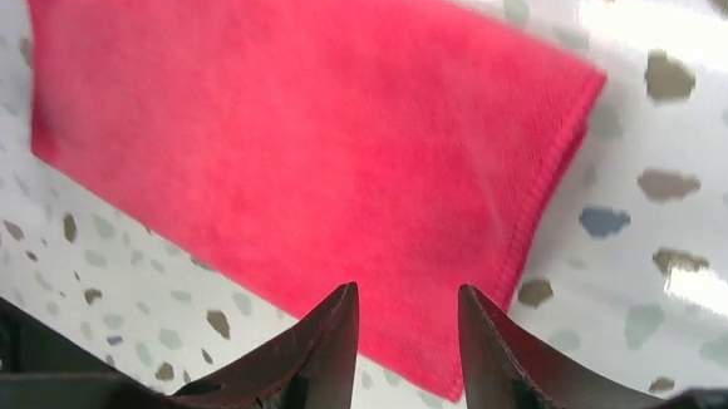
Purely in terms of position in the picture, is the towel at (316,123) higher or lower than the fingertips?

higher

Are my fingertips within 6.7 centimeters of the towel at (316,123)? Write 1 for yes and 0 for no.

0

